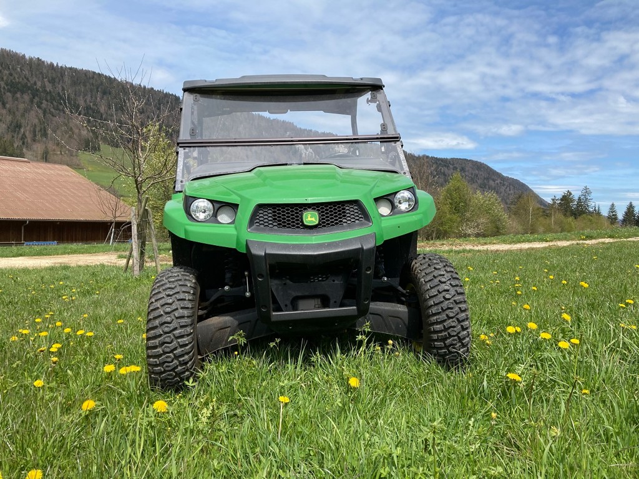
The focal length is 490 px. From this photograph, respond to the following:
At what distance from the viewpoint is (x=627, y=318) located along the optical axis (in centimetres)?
341

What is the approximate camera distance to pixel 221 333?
9.18 ft

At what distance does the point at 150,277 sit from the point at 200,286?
6209 millimetres

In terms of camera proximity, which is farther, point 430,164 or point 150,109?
point 430,164

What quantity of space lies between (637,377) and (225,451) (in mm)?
1978

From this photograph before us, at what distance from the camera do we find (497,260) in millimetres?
9609

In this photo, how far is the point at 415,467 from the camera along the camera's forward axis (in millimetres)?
1662

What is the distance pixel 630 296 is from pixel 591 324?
154 centimetres

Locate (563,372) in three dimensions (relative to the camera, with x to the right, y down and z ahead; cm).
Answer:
(127, 69, 252)

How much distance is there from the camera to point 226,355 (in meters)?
3.04

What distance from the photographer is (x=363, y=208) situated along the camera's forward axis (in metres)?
2.63

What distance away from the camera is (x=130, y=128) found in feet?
32.7

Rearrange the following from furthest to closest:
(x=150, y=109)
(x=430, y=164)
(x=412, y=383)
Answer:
1. (x=430, y=164)
2. (x=150, y=109)
3. (x=412, y=383)

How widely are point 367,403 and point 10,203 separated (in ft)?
136

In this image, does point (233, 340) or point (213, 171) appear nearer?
point (233, 340)

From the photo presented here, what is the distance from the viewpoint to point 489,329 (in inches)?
146

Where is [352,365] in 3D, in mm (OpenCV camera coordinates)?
(184, 706, 2725)

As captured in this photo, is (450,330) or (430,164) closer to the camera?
(450,330)

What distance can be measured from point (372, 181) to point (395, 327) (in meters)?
0.89

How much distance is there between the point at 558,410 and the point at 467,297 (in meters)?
2.98

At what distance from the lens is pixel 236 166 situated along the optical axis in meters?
3.42

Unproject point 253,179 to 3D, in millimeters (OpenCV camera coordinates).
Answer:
(-396, -358, 2889)

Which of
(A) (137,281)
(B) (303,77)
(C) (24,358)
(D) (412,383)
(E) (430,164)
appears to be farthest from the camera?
(E) (430,164)
